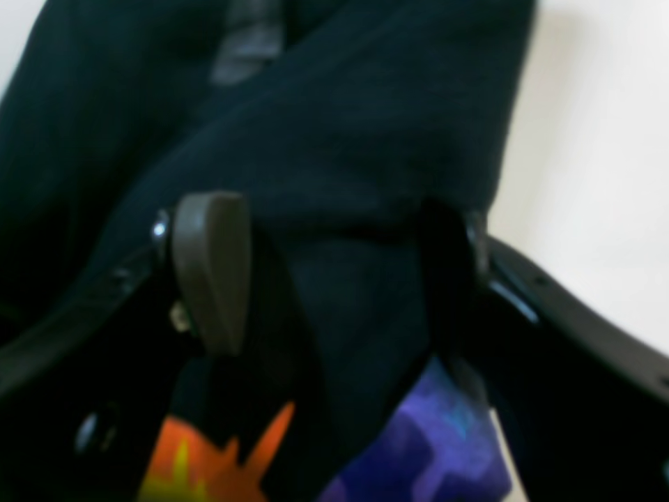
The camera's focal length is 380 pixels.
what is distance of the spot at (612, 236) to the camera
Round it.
14 centimeters
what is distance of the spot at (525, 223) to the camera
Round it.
15 centimeters
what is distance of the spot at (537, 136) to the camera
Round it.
15 centimeters
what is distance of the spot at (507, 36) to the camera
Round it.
14 centimeters
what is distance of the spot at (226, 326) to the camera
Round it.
9 centimeters
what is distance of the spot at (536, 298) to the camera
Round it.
7 centimeters
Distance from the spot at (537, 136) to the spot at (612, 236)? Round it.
5 centimeters
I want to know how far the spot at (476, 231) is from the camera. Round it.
8 centimeters
